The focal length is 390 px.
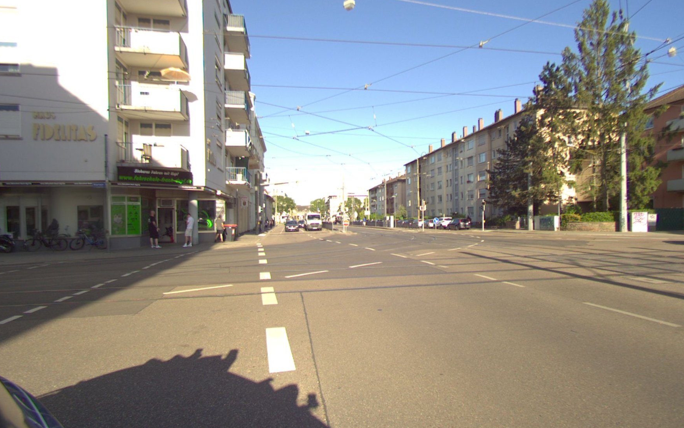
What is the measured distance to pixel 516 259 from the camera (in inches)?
466

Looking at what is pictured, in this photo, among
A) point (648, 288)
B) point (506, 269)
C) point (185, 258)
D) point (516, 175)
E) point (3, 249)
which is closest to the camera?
point (648, 288)

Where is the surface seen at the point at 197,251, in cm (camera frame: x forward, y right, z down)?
(1803, -666, 170)

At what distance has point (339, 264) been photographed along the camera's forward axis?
1138cm

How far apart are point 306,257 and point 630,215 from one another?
31.1 m

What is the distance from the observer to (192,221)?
22217 millimetres

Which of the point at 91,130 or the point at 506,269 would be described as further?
the point at 91,130

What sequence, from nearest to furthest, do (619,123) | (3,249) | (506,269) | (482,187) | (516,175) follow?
1. (506,269)
2. (3,249)
3. (619,123)
4. (516,175)
5. (482,187)

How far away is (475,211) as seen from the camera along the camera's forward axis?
62.8 metres

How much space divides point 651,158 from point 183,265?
130ft

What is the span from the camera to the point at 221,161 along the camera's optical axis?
92.1ft

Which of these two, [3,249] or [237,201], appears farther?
[237,201]

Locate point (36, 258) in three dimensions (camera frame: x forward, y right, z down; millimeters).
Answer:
(15958, -12442, 1765)

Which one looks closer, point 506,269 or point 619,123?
point 506,269

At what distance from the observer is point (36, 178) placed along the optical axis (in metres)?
17.8

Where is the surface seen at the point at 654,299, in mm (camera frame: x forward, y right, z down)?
(6028, 4893, 1310)

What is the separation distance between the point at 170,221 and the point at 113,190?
5.18m

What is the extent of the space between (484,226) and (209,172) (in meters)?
37.8

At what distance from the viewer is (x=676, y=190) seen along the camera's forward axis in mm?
37058

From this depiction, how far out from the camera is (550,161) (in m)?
39.1

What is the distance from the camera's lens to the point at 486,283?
7668 mm

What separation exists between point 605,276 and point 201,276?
30.4ft

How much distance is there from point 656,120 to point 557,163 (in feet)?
36.4
